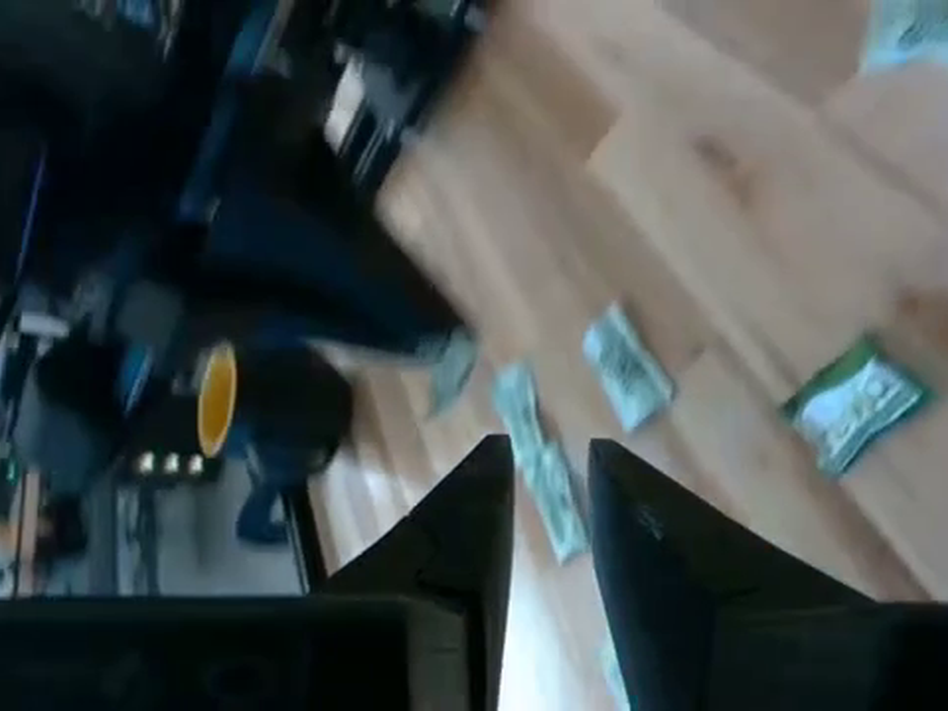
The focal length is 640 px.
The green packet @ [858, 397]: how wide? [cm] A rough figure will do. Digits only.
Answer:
4
